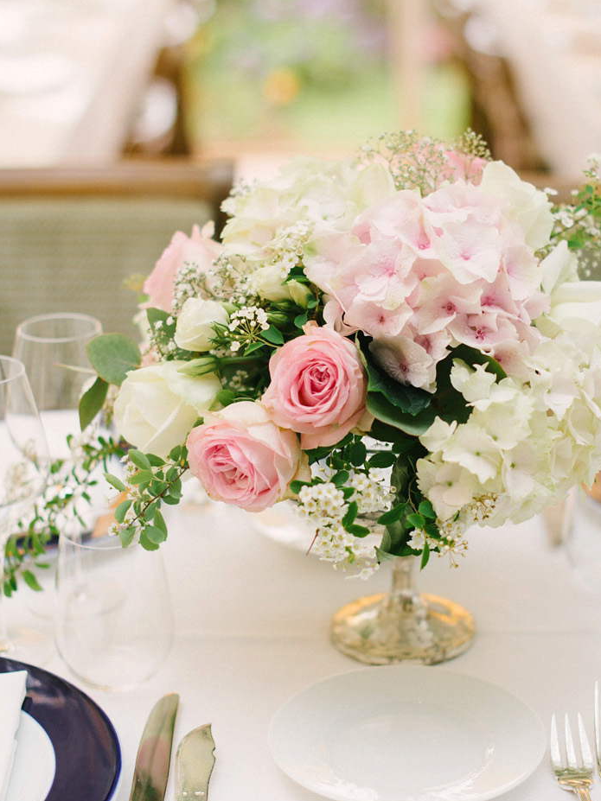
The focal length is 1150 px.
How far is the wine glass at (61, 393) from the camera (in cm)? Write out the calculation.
Endpoints: (75, 312), (53, 458)
True size ≈ 15.9 cm
Apparent size = √((75 - 53)² + (458 - 312)²) = 148 px
Depth = focal length · true size / apparent size = 1150 · 15.9 / 148 = 123.5 cm
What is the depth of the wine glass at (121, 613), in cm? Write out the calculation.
Endpoints: (114, 536), (114, 691)
True size ≈ 12.7 cm
Apparent size = 691 - 536 = 155 px
Depth = focal length · true size / apparent size = 1150 · 12.7 / 155 = 94.2 cm
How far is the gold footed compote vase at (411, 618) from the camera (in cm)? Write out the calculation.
Endpoints: (413, 558), (332, 640)
True size ≈ 10.7 cm
Apparent size = √((413 - 332)² + (640 - 558)²) = 115 px
Depth = focal length · true size / apparent size = 1150 · 10.7 / 115 = 107.0 cm
